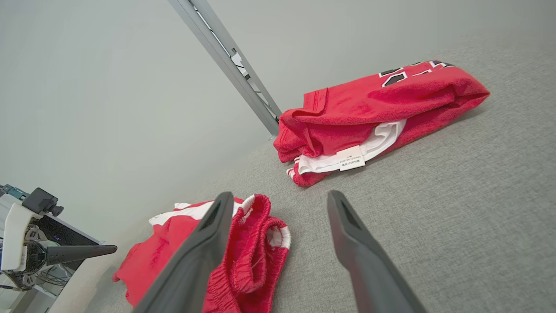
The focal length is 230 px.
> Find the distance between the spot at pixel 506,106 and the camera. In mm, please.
194
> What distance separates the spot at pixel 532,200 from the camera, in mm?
136
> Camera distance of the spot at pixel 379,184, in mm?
209
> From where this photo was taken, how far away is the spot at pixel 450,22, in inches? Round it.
21
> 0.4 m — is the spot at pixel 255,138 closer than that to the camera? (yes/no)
No.
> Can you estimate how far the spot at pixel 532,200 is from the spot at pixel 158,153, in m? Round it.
0.81
